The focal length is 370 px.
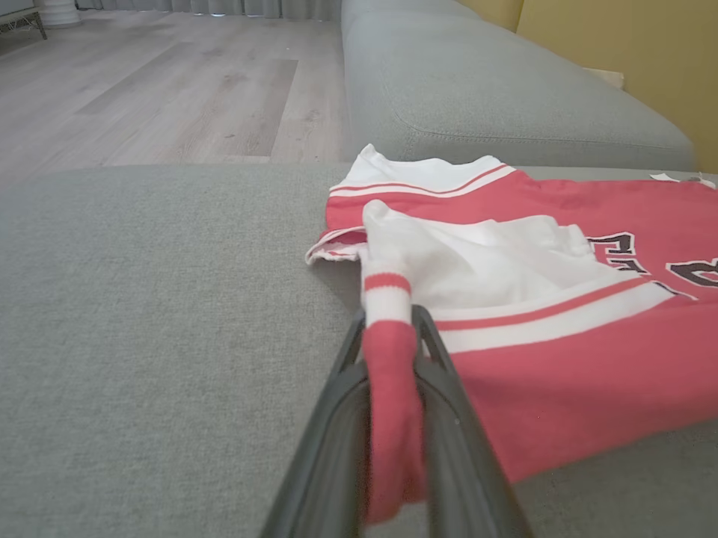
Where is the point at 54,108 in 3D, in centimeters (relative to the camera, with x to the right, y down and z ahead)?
(-110.5, -58.5, 140.0)

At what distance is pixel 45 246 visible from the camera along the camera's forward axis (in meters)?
0.244

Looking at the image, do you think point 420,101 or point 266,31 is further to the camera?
point 266,31

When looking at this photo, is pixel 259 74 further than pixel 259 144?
Yes

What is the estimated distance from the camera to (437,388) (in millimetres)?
72

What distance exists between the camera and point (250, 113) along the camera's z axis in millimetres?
1438

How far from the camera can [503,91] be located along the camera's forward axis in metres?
0.599

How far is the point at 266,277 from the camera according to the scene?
0.215 m

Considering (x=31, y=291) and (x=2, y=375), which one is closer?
(x=2, y=375)

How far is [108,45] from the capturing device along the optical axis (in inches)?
83.93

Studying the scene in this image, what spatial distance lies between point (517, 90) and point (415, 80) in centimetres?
17.4

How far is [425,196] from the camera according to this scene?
0.266 metres

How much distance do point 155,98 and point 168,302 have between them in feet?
5.395

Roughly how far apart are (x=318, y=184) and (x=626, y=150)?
0.526 meters

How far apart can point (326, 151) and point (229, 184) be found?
0.961 metres

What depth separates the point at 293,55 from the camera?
84.43 inches

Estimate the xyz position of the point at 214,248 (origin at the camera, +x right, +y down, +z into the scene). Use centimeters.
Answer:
(-9.0, -1.3, 23.6)
